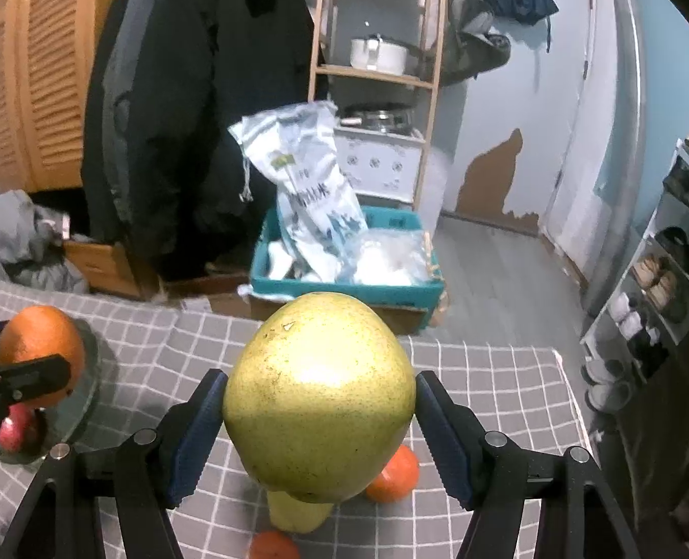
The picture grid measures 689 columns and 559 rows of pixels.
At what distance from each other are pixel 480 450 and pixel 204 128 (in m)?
0.65

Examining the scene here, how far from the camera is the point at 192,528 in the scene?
20.3 cm

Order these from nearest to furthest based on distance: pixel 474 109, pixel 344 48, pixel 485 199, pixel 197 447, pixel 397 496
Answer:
pixel 197 447, pixel 397 496, pixel 344 48, pixel 474 109, pixel 485 199

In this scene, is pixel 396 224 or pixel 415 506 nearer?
pixel 415 506

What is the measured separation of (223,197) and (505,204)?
59.85 inches

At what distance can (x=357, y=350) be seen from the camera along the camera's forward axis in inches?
3.56

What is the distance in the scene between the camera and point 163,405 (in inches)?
11.52

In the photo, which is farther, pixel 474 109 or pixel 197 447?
pixel 474 109

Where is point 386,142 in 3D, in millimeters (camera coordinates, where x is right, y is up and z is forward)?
(101, 317, 676)

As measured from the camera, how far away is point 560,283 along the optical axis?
4.266 feet

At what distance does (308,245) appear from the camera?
59.4 cm

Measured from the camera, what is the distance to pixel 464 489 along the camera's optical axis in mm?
62

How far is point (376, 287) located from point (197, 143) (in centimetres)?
44.7

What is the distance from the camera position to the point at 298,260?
2.025ft

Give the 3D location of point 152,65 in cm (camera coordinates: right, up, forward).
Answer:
(-34.2, 40.7, 40.0)

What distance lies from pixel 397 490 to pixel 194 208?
67.5 cm

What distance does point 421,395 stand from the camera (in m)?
0.10

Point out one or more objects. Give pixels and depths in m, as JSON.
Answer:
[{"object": "big yellow-green pear", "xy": [319, 399], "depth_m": 0.081}]
